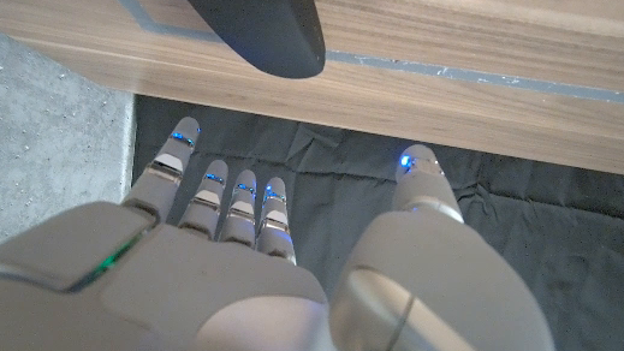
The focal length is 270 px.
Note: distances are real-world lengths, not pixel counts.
A straight line from the spot at [550, 184] to the spot at [547, 177] would be 1.6 cm long.
The spot at [550, 184] sits 63.1 cm from the camera.
The spot at [367, 152] sits 59.7 cm from the camera.
The spot at [578, 215] appears at a camera distance of 64.4 cm.
